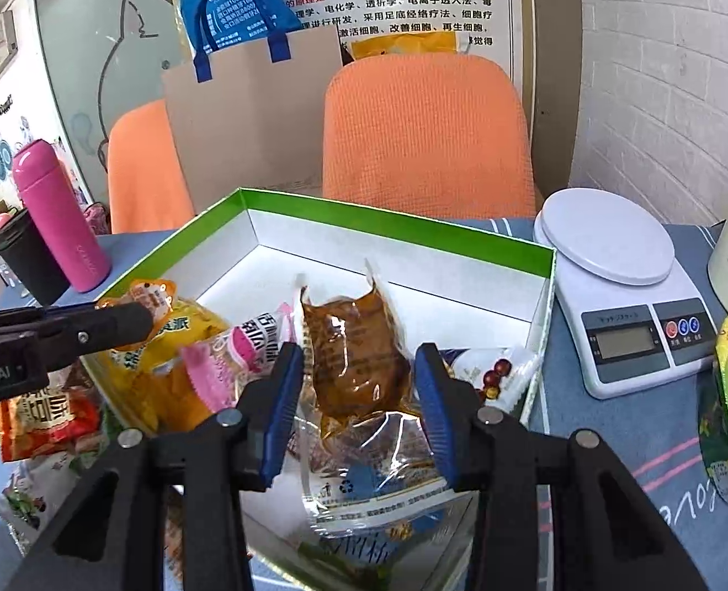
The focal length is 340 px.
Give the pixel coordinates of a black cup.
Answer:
(33, 261)

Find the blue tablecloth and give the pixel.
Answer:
(619, 445)

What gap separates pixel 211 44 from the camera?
551 millimetres

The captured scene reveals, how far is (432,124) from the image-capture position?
1.635 ft

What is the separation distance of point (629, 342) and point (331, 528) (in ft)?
0.70

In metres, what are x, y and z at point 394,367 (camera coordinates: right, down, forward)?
(0.010, 0.024, 0.113)

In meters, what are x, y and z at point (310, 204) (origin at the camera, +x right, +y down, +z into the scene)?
(-0.043, -0.073, 0.263)

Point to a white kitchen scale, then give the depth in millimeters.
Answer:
(618, 283), 209 millimeters

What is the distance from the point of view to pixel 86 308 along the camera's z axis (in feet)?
0.43

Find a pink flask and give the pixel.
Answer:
(60, 217)

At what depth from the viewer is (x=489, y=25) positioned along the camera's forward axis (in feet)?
1.93

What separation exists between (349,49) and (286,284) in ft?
2.35

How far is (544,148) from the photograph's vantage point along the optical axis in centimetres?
78.6

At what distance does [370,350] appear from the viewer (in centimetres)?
11.1

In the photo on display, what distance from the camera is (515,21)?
0.57 m

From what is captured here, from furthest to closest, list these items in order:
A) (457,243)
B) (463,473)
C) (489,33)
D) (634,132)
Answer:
1. (489,33)
2. (634,132)
3. (457,243)
4. (463,473)

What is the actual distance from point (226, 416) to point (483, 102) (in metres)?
0.57

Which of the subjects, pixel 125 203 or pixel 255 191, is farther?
pixel 125 203

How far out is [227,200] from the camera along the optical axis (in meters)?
0.29

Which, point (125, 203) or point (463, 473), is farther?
point (125, 203)

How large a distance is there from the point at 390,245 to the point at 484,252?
0.07 m
